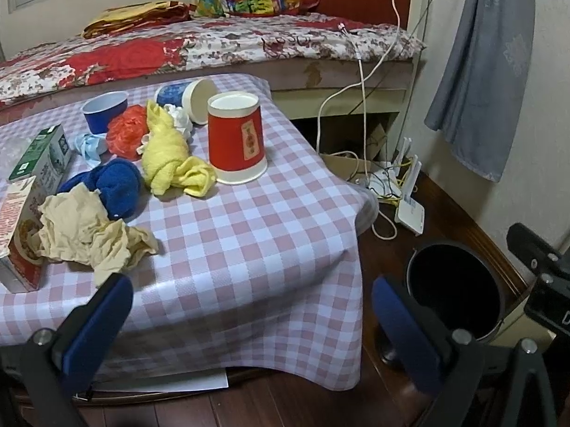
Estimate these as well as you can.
Operator: When the red carton @ <14, 233> is dragged toward the photo's centre, which side of it trails, left or right?
Robot: left
Operator: Measuring sideways from the beige crumpled paper @ <86, 233>, which edge of the frame, left or right, could a ruler reach only in the longest distance?
Robot: right
